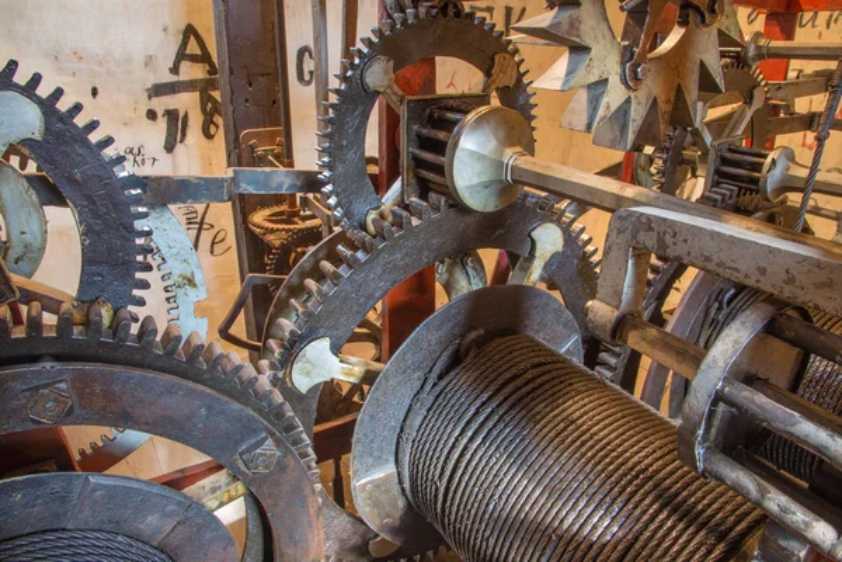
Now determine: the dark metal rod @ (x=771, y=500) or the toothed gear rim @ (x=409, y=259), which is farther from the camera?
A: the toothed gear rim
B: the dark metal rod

A

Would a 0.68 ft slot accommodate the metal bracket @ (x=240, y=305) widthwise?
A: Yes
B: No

A

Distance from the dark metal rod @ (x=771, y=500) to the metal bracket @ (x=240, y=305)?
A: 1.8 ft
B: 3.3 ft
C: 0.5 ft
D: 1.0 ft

B

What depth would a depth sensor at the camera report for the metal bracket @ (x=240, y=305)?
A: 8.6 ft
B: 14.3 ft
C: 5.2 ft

C

